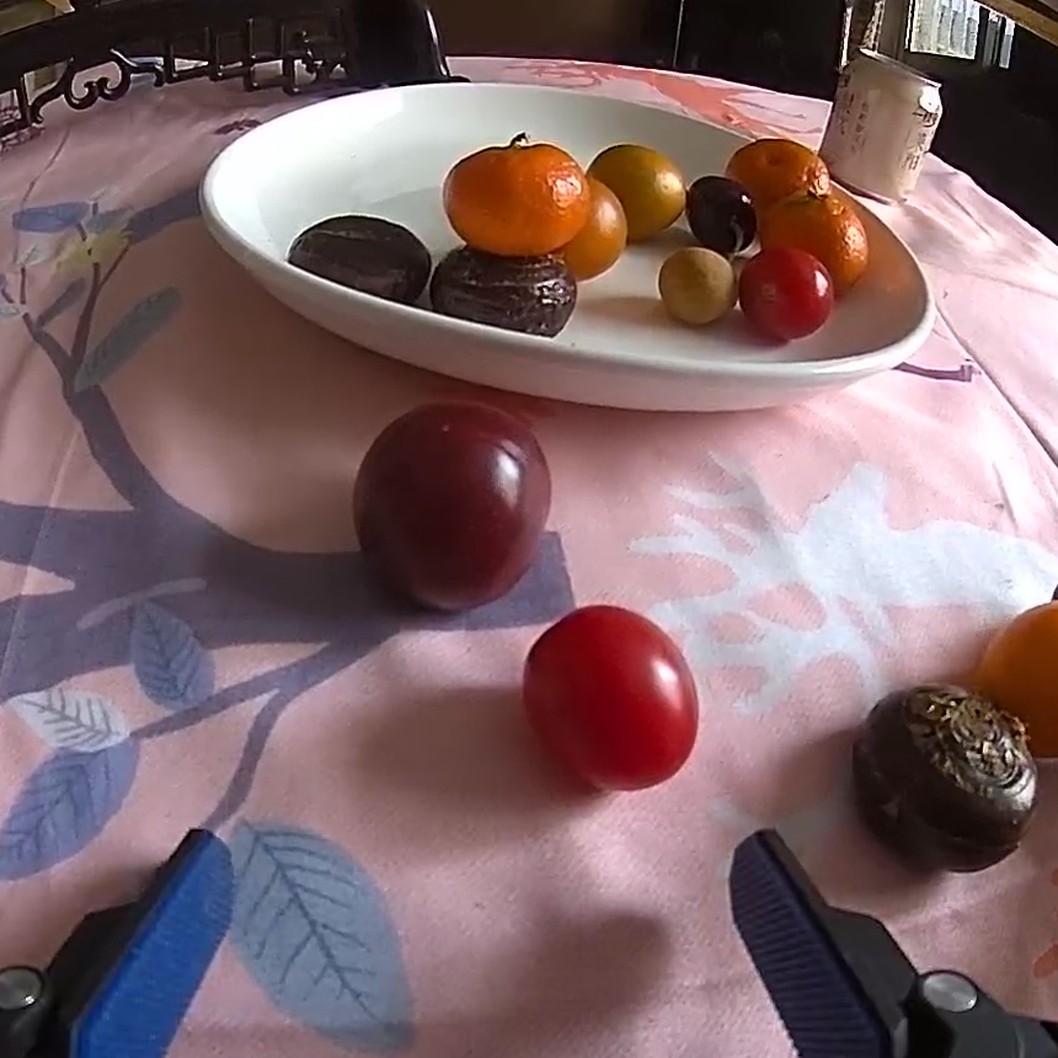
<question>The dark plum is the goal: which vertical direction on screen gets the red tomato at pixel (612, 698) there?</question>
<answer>up</answer>
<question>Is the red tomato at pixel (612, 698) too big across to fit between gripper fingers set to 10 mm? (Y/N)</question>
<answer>Y</answer>
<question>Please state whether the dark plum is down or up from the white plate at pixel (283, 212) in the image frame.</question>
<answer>down</answer>
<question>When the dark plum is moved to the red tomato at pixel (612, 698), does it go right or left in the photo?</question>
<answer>right</answer>
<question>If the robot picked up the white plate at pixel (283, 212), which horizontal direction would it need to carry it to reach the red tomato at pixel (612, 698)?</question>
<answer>right</answer>
